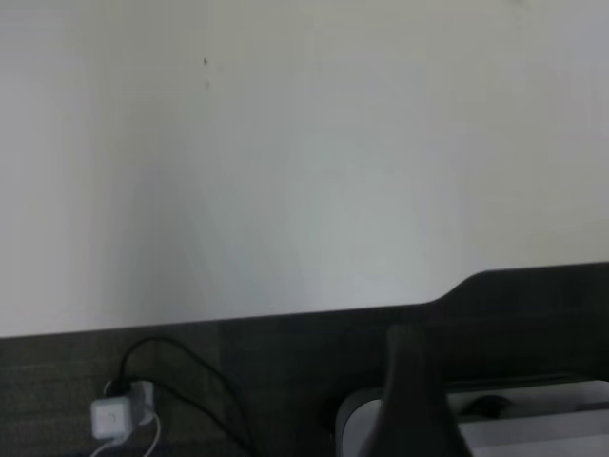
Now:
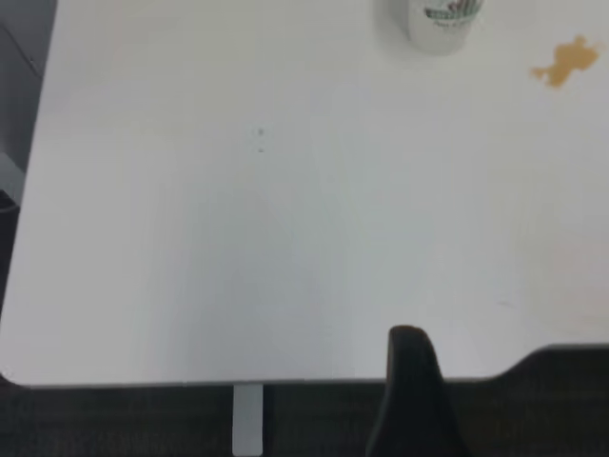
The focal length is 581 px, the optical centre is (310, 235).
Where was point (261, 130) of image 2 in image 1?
[199, 58]
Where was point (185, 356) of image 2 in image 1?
[150, 307]
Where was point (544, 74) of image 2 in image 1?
out of view
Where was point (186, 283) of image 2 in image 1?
[141, 235]
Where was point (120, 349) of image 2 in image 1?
[86, 305]
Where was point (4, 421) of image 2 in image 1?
out of view
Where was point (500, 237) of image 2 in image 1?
[445, 172]
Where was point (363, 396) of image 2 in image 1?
hidden
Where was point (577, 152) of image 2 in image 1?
[525, 75]
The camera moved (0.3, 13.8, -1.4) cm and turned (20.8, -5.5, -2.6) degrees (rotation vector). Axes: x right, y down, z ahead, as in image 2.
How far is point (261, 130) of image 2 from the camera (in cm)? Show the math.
Same point in image 1: (199, 58)
Lens distortion: small
With the camera's turn undone = (199, 58) rotated by (-20.8, 5.5, 2.6) degrees = (263, 272)
Shift in y = 272 − 130 = 142 px
Pixels from centre = 272 − 235 = 37 px
Depth = (focal length × move down − pixels from centre × move ahead) ÷ shift = (581 × 13.8 − 37 × (-1.4)) ÷ 142 = (8017.8 − (-51.8)) ÷ 142 = 8069.6 ÷ 142 = 56.8 cm
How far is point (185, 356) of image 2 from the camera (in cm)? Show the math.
Same point in image 1: (150, 307)
Lens distortion: small
With the camera's turn undone = (150, 307) rotated by (-20.8, 5.5, 2.6) degrees = (186, 530)
Shift in y = 530 − 356 = 174 px
Pixels from centre = 530 − 235 = 295 px
Depth = (focal length × move down − pixels from centre × move ahead) ÷ shift = (581 × 13.8 − 295 × (-1.4)) ÷ 174 = (8017.8 − (-413)) ÷ 174 = 8430.8 ÷ 174 = 48.5 cm
